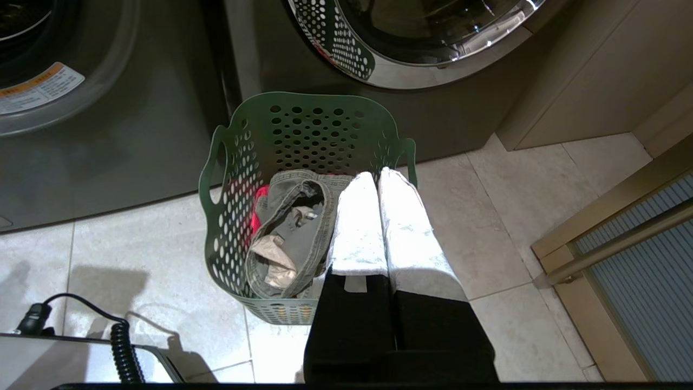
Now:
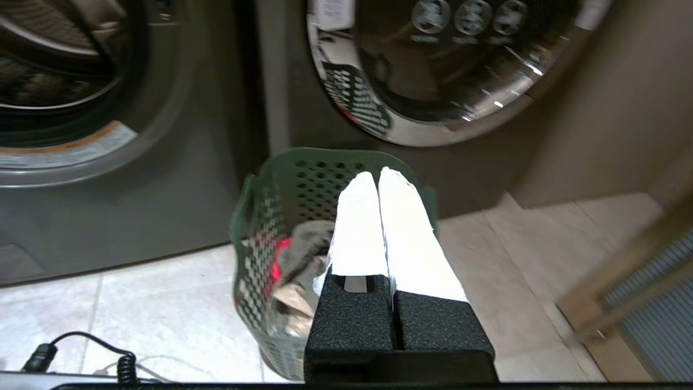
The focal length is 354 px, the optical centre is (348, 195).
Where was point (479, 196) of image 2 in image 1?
[465, 139]
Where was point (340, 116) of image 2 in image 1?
[315, 56]
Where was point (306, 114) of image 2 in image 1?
[277, 54]
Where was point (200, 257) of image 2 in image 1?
[176, 204]
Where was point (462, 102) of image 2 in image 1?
[450, 39]
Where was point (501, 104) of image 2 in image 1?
[491, 42]
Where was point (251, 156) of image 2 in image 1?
[220, 100]
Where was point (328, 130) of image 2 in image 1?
[303, 72]
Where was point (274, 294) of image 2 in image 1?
[251, 246]
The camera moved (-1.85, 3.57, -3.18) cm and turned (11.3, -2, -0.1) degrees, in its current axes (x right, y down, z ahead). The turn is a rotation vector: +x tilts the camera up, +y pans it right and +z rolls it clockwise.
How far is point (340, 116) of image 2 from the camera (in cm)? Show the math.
Same point in image 1: (315, 56)
Lens distortion: small
Corrected for the turn = (315, 56) rotated by (-11.3, 2, 0.1) degrees = (329, 132)
Shift in y = 132 - 116 = 16 px
Pixels from centre = 132 - 195 = -63 px
Depth = (focal length * move down - pixels from centre * move ahead) / shift = (354 * 3.57 - (-63) * (-3.18)) / 16 = (1263.78 - 200.34) / 16 = 1063.44 / 16 = 66.5 cm
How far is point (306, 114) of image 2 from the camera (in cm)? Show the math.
Same point in image 1: (277, 54)
Lens distortion: small
Corrected for the turn = (277, 54) rotated by (-11.3, 2, 0.1) degrees = (294, 130)
Shift in y = 130 - 114 = 16 px
Pixels from centre = 130 - 195 = -65 px
Depth = (focal length * move down - pixels from centre * move ahead) / shift = (354 * 3.57 - (-65) * (-3.18)) / 16 = (1263.78 - 206.7) / 16 = 1057.08 / 16 = 66.1 cm
